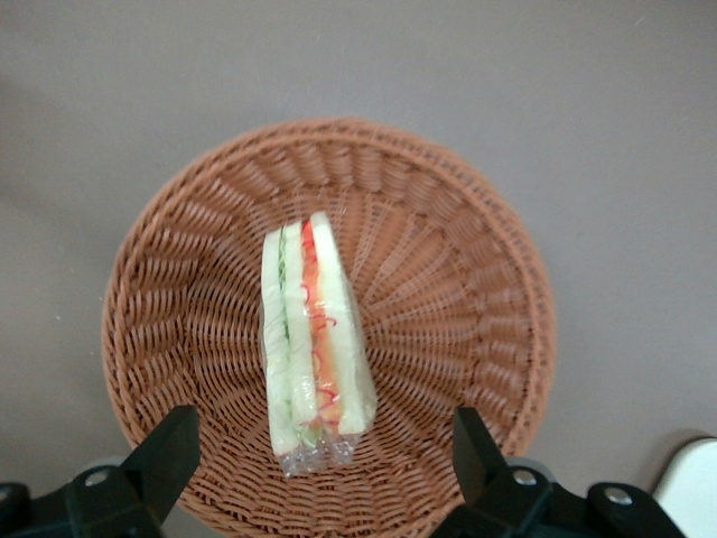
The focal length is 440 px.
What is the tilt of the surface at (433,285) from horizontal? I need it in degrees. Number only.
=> 6
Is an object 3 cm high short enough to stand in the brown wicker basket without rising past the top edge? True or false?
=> true
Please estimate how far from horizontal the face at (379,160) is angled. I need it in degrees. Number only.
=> 60
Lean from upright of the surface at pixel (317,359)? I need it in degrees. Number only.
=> 48
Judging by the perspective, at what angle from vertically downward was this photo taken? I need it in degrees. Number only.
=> 6
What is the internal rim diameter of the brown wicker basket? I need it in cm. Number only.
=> 27
